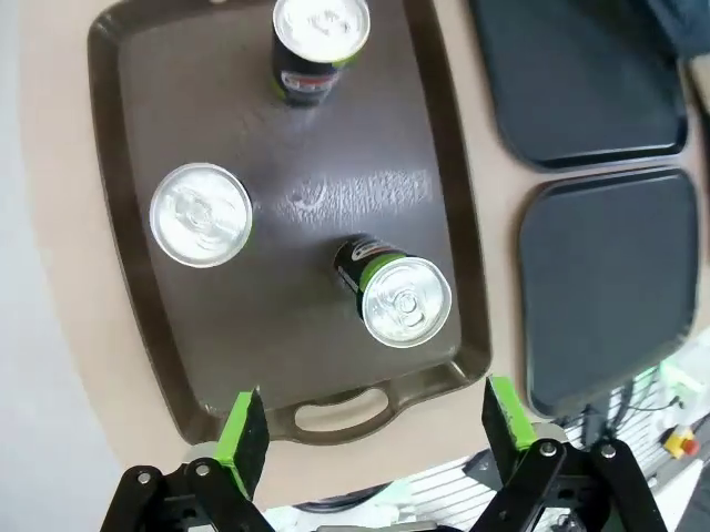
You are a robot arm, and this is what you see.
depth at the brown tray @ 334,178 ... 310 millimeters
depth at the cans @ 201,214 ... 186 millimeters
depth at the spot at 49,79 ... 231 millimeters
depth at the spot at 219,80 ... 270 millimeters
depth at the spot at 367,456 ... 384 millimeters
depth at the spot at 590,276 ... 396 millimeters
